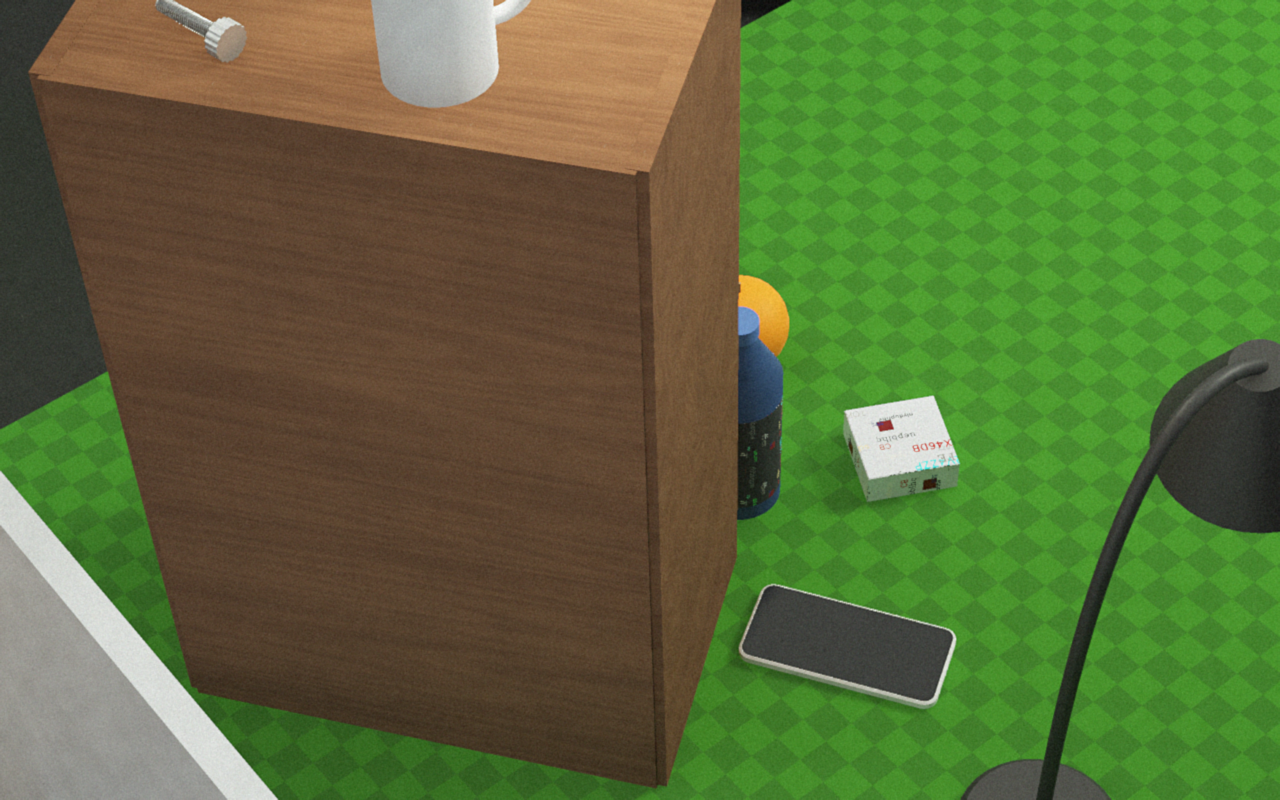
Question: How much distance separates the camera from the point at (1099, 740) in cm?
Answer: approx. 183 cm

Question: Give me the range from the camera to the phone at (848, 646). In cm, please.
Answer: approx. 188 cm

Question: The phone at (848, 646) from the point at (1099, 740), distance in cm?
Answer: approx. 20 cm

